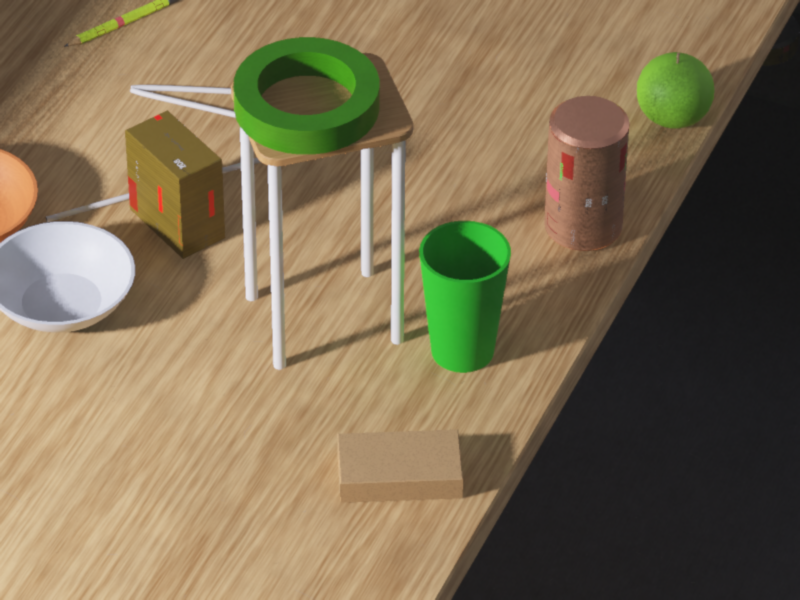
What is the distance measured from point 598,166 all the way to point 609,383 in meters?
1.067

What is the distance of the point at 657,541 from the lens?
3.708 m

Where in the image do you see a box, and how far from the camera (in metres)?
(399,466), 2.692 metres

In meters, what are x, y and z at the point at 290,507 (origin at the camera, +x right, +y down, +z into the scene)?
(-0.085, 0.162, 2.690)

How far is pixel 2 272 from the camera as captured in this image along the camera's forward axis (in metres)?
2.852

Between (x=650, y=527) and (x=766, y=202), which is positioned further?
(x=766, y=202)

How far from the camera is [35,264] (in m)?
2.874

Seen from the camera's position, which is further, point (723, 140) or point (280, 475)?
point (723, 140)

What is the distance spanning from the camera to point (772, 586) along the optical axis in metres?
3.662

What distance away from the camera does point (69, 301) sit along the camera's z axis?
2852mm

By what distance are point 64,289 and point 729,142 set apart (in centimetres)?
149.6

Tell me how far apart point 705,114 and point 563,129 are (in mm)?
219

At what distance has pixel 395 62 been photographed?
3.086 m

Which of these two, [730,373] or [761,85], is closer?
[730,373]

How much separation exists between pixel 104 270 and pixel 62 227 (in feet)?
0.168

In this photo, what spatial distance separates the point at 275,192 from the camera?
8.757 feet

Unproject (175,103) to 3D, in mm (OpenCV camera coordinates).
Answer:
(-198, -173, 3040)

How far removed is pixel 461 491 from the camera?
8.833 ft
